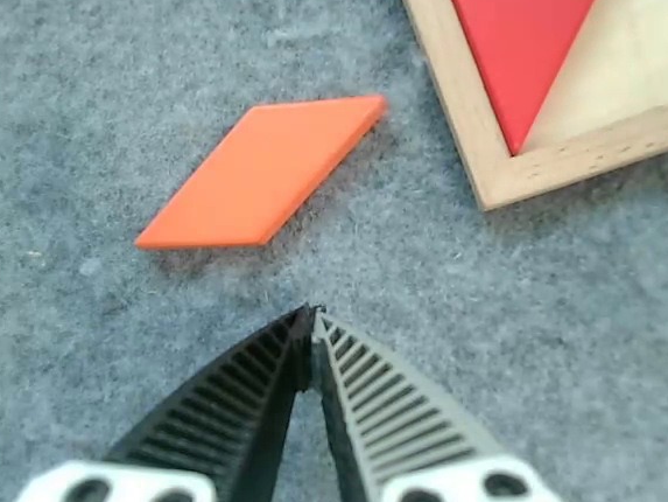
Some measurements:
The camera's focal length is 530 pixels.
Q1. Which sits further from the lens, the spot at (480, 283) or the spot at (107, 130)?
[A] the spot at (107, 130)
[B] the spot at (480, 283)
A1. A

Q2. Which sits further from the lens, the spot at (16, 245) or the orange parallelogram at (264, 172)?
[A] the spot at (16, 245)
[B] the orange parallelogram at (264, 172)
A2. A

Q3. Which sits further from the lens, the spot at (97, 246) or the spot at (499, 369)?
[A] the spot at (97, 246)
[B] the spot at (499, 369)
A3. A

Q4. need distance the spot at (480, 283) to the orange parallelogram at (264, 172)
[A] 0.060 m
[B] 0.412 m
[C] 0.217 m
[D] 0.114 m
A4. A

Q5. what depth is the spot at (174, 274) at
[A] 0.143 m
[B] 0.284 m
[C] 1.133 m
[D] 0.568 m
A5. A

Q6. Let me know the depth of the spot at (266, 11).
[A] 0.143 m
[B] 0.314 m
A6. A

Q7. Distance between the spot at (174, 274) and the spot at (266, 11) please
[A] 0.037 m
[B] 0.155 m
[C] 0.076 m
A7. C

